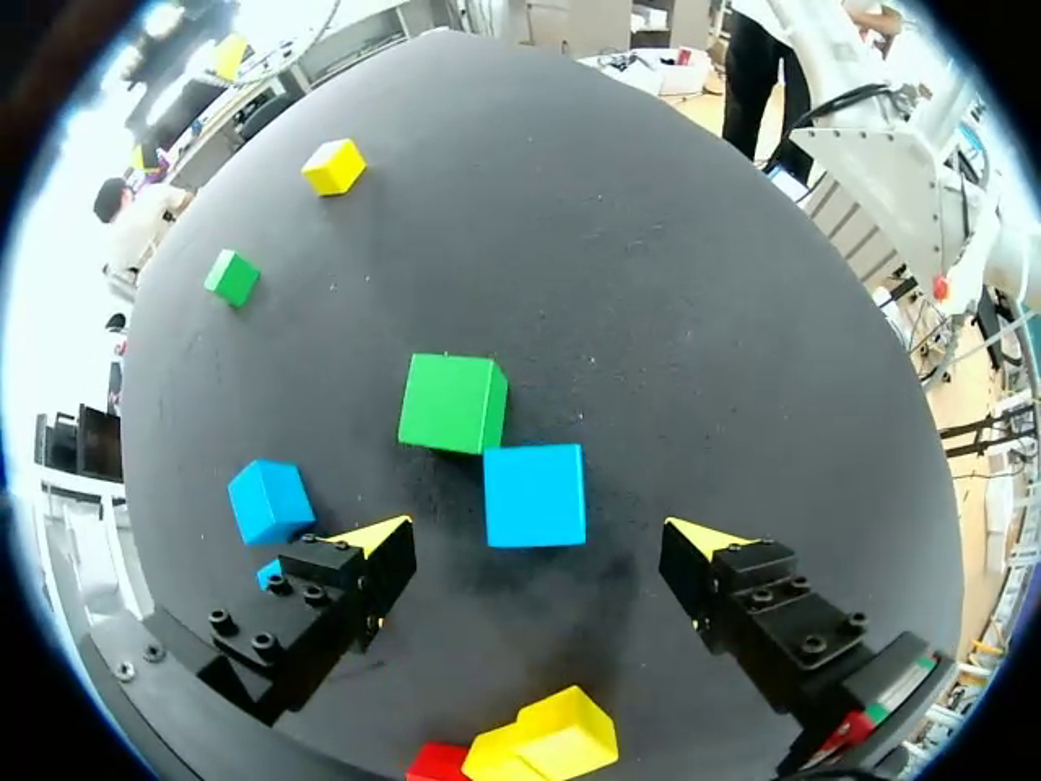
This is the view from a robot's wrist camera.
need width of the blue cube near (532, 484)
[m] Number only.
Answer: 0.029
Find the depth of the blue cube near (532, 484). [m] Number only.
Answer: 0.100
